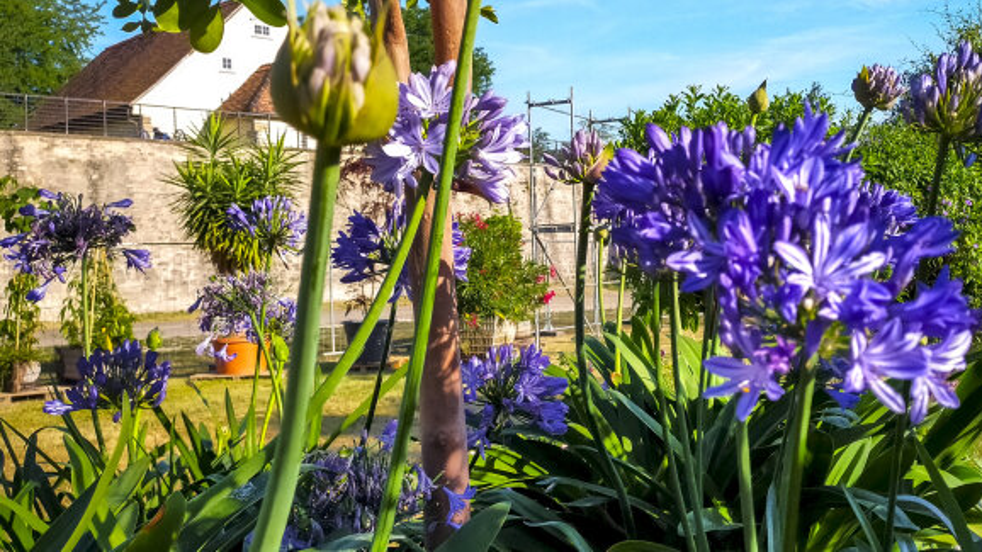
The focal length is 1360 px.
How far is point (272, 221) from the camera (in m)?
2.227
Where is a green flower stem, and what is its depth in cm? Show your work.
Position in the image: (581, 359)
Edge pixels: (585, 182), (632, 535)
Apparent size = sqrt((632 - 585)**2 + (535 - 182)**2) = 356 px
Actual size ~ 40.0 cm
Distance from the camera = focal length * actual size / apparent size = 1360 * 40.0 / 356 = 152.8 cm
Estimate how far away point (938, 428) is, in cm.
168.4
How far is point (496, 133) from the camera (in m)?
1.368
